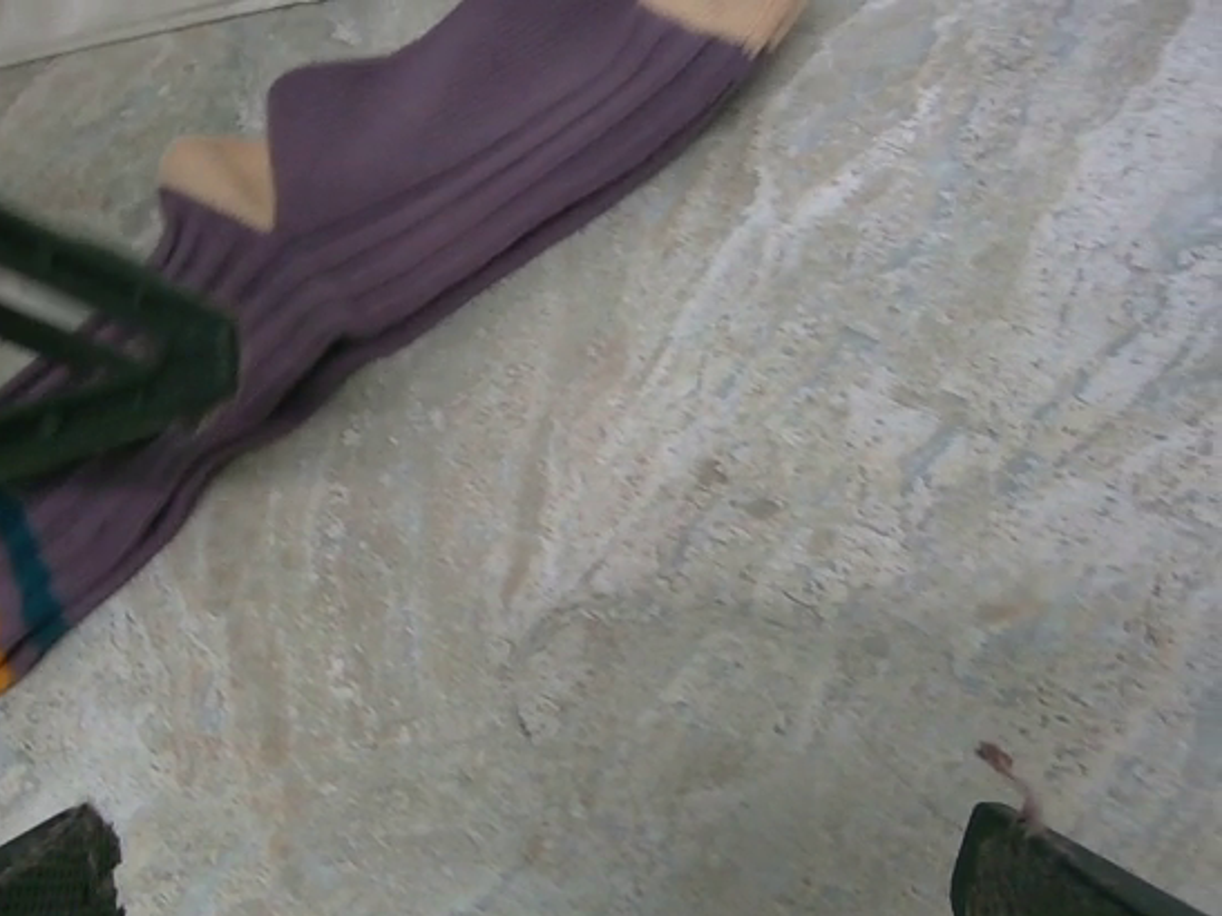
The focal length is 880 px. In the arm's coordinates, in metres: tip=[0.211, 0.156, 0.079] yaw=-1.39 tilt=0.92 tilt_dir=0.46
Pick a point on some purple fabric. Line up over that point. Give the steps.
Purple fabric: pixel (434, 161)
Where the gripper would land: (668, 883)
Gap right in the image ≈ -0.047 m
Gap up in the image ≈ 0.175 m
Image right, in the arm's axes = (cos(yaw), sin(yaw)) = (cos(-1.39), sin(-1.39)) = (0.180, -0.984)
Image up, in the arm's axes = (-sin(yaw), cos(yaw)) = (0.984, 0.180)
Move = gap right · image right + gap up · image up = -0.047 · (0.180, -0.984) + 0.175 · (0.984, 0.180) = (0.164, 0.078) m
Target = tip + move = (0.211, 0.156) + (0.164, 0.078) = (0.375, 0.234) m
Distance to move = √(0.164² + 0.078²) = 0.182 m
Lined up already (within 0.02 m)? 0.182 ≥ 0.02, so no
